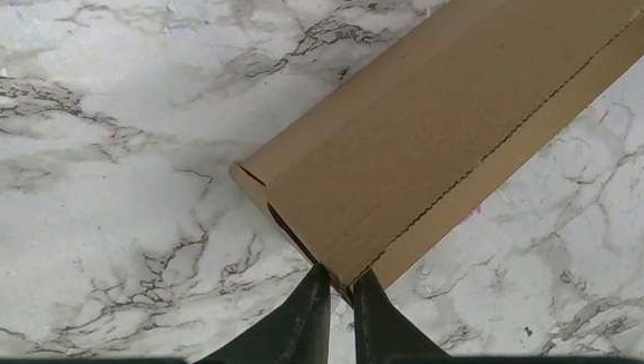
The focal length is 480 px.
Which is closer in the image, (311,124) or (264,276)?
(311,124)

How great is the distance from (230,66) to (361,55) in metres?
0.066

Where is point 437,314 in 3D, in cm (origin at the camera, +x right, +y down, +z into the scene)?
(7.2, 8.3, 29.3)

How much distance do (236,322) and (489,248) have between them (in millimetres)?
160

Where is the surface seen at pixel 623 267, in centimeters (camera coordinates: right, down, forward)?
(22.9, 6.5, 34.3)

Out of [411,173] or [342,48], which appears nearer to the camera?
[411,173]

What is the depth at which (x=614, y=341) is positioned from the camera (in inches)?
13.99

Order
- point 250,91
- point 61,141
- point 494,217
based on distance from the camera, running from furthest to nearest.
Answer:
point 494,217, point 250,91, point 61,141

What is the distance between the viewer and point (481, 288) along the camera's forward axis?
0.301 meters

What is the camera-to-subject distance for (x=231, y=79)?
23.0cm

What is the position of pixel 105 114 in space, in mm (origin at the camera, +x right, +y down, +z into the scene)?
(-92, -29, 216)

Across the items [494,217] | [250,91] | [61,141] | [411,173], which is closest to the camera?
[411,173]

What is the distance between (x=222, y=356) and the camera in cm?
8.0

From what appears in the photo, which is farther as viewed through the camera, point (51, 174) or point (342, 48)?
point (342, 48)

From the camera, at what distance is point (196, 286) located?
0.792ft

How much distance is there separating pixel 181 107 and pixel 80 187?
0.055 metres

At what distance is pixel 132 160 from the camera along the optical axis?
22.3cm

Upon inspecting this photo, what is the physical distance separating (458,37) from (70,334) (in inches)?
8.29

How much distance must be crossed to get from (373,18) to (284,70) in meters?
0.053

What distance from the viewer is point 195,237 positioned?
0.237m

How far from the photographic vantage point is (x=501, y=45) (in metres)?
0.146

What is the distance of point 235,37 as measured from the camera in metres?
0.228

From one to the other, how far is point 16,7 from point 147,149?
0.070 meters
